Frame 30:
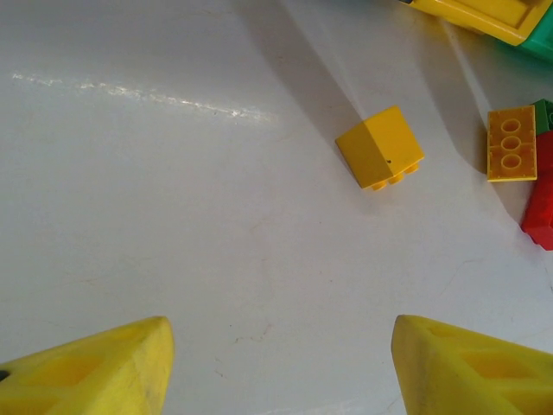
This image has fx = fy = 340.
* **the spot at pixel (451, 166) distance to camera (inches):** 10.5
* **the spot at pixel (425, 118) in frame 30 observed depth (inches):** 10.5
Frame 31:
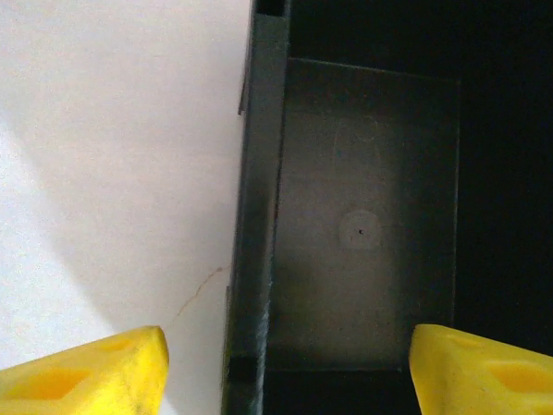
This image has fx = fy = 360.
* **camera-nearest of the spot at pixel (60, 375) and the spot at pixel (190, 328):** spot at pixel (60, 375)
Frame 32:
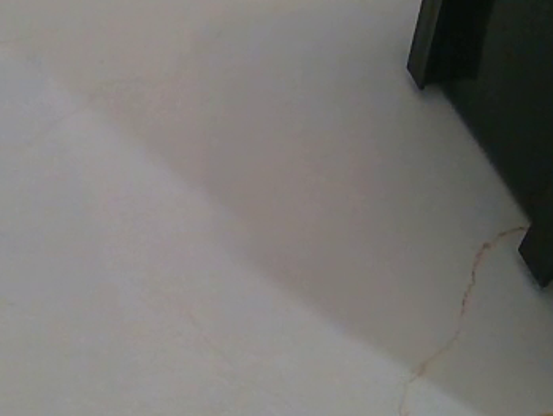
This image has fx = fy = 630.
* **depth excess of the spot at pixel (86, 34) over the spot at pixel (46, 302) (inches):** 3.6
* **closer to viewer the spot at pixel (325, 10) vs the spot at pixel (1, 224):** spot at pixel (1, 224)
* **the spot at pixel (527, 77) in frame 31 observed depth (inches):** 5.2
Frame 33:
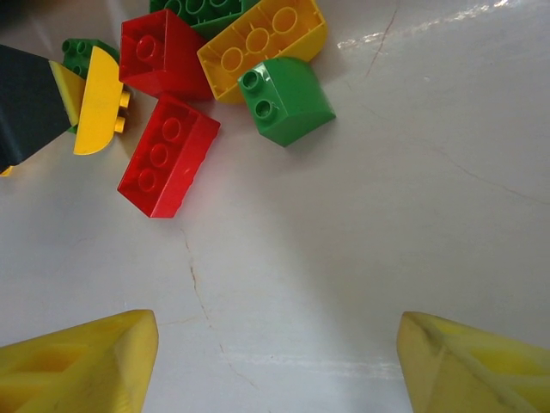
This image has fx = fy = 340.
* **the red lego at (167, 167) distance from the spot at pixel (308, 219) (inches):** 3.2
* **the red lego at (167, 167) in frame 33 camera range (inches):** 7.3
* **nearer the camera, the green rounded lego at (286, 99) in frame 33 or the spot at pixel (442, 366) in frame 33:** spot at pixel (442, 366) in frame 33
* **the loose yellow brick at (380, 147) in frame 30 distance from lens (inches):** 7.9
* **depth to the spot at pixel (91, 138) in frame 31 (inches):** 6.1
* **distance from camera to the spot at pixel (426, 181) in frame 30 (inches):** 10.0
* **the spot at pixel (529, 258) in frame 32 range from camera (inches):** 7.5
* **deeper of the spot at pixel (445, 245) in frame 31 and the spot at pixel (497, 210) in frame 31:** spot at pixel (445, 245) in frame 31
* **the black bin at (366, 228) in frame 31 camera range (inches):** 6.5
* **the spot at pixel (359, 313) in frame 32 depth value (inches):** 7.1
